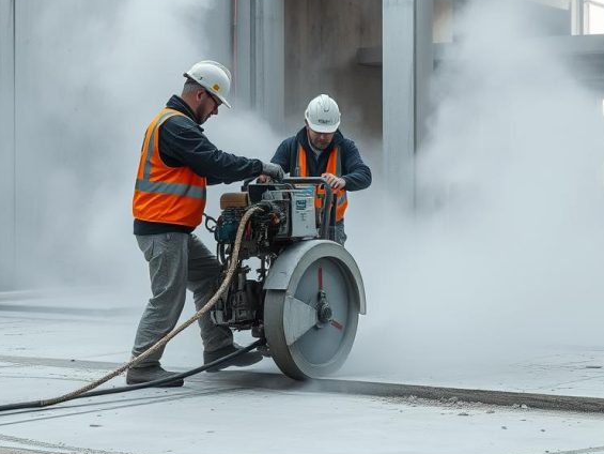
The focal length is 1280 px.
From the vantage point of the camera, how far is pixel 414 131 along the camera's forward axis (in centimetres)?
1655

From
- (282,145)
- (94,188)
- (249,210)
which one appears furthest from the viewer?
(94,188)

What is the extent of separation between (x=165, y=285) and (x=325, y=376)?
42.0 inches

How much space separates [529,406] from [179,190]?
7.47ft

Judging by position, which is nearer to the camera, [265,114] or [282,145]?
[282,145]

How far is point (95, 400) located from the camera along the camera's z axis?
6.86 meters

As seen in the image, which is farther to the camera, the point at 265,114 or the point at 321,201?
the point at 265,114

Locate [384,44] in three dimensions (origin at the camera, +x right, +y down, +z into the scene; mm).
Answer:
(1075, -2382, 16685)

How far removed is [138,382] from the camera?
286 inches

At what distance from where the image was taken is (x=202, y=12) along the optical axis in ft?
58.6

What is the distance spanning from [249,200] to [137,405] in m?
1.34

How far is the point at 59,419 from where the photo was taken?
6265 mm

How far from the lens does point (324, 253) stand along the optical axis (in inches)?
291

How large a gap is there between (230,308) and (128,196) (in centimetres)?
850

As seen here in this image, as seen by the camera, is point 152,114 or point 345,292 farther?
point 152,114

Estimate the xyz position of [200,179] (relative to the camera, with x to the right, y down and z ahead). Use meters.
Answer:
(-0.58, -0.27, 7.32)

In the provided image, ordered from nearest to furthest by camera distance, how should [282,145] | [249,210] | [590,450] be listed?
[590,450] → [249,210] → [282,145]

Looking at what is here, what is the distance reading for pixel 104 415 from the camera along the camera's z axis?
6357mm

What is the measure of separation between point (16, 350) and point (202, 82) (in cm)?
292

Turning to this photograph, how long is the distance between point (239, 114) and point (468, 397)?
11631 mm

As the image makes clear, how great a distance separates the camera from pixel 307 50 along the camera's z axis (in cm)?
2146

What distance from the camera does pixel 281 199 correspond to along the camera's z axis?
23.7ft

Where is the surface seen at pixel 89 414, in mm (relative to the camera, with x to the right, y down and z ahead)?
(-1056, 931, 6402)
